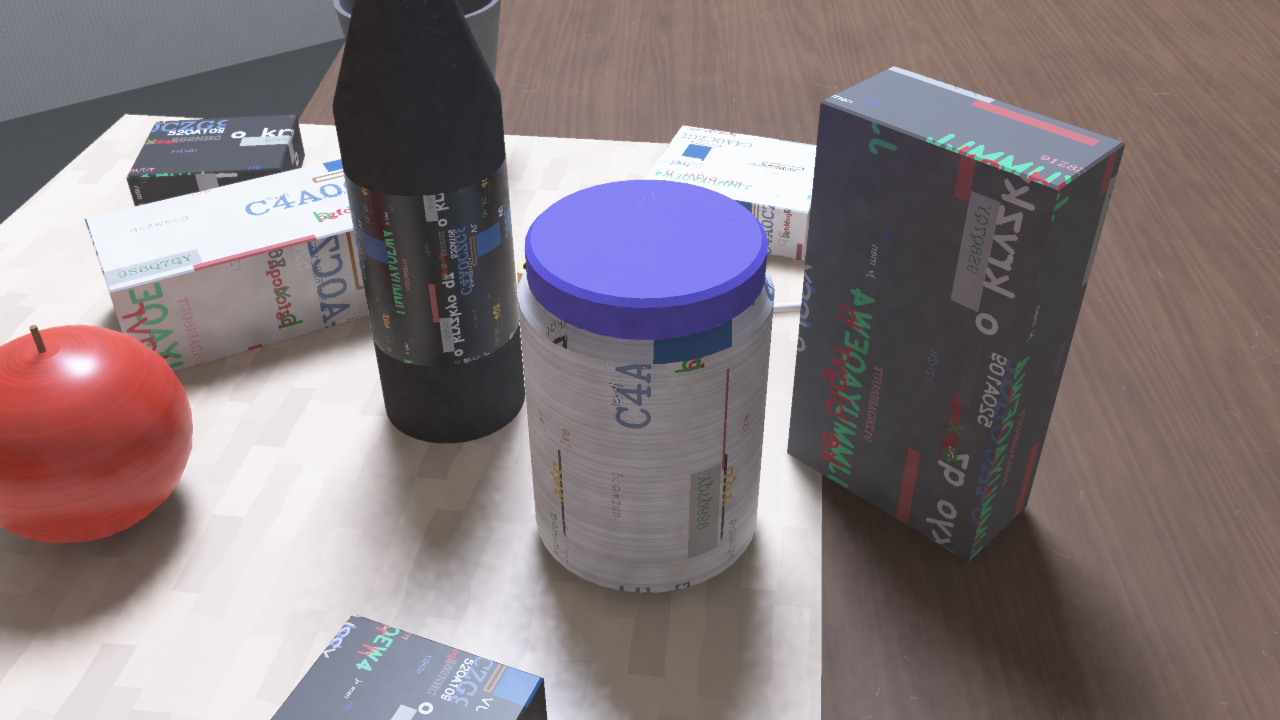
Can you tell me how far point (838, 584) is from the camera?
412 millimetres

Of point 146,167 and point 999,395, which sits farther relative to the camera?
point 146,167

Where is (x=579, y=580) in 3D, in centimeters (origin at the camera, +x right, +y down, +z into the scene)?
(-2.2, 7.9, 41.4)

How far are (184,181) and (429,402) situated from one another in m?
0.242

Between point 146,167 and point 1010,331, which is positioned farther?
point 146,167

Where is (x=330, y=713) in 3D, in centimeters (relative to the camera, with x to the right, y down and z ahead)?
(-9.0, 10.2, 33.4)

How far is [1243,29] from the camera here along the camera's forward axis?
83.7cm

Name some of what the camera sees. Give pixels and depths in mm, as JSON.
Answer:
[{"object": "jar", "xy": [646, 380], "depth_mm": 345}]

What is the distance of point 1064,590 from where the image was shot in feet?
1.342

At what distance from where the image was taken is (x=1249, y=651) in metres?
0.387

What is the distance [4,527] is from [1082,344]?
0.448 metres

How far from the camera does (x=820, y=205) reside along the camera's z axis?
15.56 inches

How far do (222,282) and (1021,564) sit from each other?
348 mm

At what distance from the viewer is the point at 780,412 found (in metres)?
0.489

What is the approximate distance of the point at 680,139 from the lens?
63.3cm

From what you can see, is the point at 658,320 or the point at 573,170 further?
the point at 573,170

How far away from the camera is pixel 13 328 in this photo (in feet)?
1.774

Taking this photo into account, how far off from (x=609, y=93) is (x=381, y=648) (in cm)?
48.2
